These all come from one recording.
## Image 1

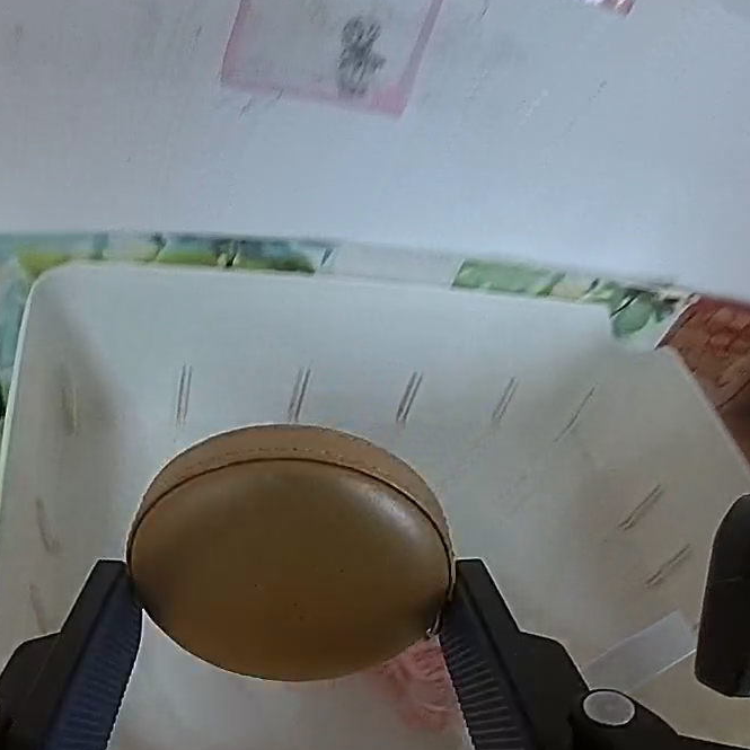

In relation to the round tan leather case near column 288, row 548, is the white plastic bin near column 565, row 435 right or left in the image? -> Right.
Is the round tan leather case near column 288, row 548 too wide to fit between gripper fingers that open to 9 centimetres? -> No.
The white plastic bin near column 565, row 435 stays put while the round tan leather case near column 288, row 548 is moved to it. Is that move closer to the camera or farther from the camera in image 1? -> Farther.
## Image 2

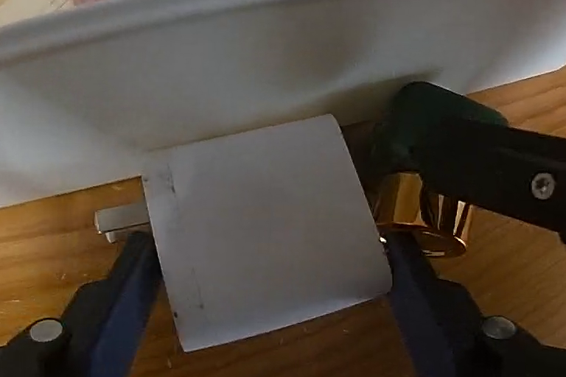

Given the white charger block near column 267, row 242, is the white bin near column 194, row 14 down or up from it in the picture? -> Up.
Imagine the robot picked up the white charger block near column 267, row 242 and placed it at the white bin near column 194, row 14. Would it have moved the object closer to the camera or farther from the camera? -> Closer.
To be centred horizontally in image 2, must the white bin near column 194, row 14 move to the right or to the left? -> Right.
